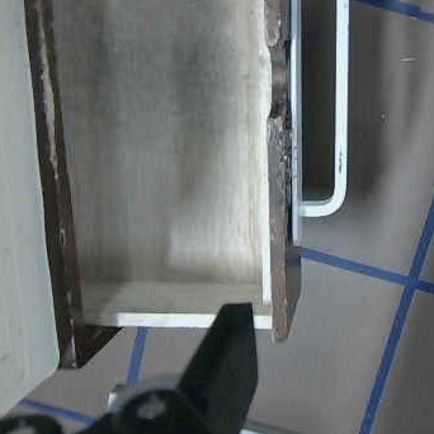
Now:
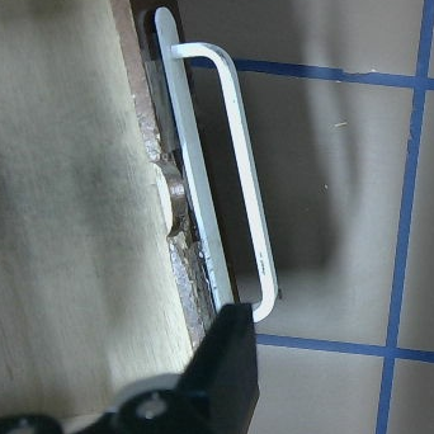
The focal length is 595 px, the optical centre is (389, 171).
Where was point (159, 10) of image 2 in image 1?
out of view
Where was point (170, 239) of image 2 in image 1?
[270, 120]
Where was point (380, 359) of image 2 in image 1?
[401, 288]
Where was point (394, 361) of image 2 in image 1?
[413, 291]
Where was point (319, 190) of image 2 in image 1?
[375, 119]
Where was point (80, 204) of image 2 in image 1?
[173, 82]
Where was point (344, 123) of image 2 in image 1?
[412, 59]
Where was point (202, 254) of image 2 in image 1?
[290, 143]
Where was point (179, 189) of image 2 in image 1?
[281, 78]
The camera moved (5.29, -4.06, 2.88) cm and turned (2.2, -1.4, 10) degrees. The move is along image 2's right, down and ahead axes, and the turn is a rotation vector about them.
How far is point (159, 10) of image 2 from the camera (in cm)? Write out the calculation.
Same point in image 1: out of view, so can't triangulate
Depth by eye ~ 31.6 cm
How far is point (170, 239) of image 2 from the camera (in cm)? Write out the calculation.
Same point in image 1: (270, 120)
Lens distortion: small
Without the rotation = (270, 120) rotated by (-2.2, 1.4, -10) degrees = (280, 163)
Parallax in x = 280 - 170 = 110 px
Pixels from centre = 280 - 389 = -109 px
Depth = (focal length * move right - pixels from centre * move ahead) / parallax = (595 * 5.29 - (-109) * 2.88) / 110 = (3147.55 - (-313.92)) / 110 = 3461.47 / 110 = 31.5 cm
